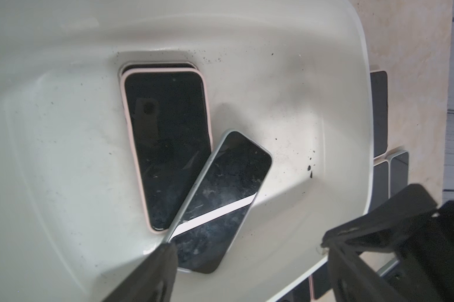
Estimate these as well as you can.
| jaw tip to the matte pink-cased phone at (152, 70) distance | 7 inches |
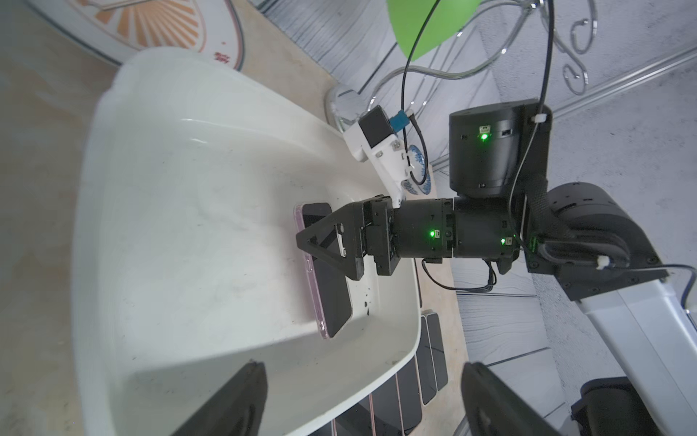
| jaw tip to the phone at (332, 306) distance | 8 inches |
